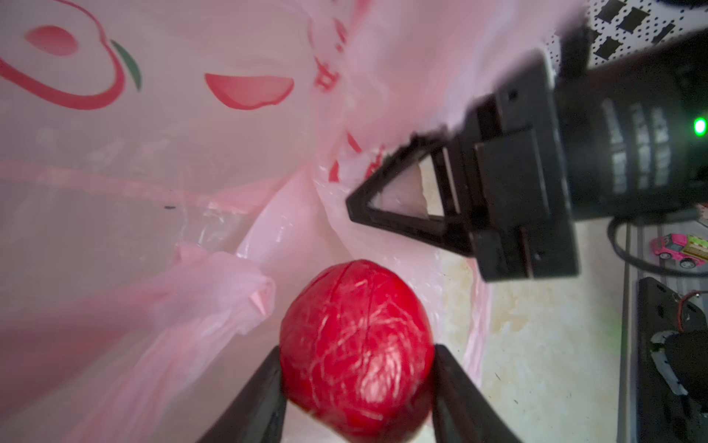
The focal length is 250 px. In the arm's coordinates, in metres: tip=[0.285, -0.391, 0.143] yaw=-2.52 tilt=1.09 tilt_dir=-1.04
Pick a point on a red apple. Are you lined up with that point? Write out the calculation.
Red apple: pixel (354, 337)
Going straight down, the gripper lands at: (356, 359)
Error right in the picture ≈ -0.005 m
Error up in the picture ≈ 0.003 m
Picture right, in the arm's axes = (cos(yaw), sin(yaw)) = (cos(-2.52), sin(-2.52)) = (-0.813, -0.582)
Picture up, in the arm's axes = (-sin(yaw), cos(yaw)) = (0.582, -0.813)
Move = error right × picture right + error up × picture up = -0.005 × (-0.813, -0.582) + 0.003 × (0.582, -0.813) = (0.006, 0.000) m
New position = tip + move = (0.285, -0.391) + (0.006, 0.000) = (0.291, -0.391) m
Distance to move = √(0.006² + 0.000²) = 0.006 m
Lined up (within 0.02 m)? 0.006 < 0.02, so yes
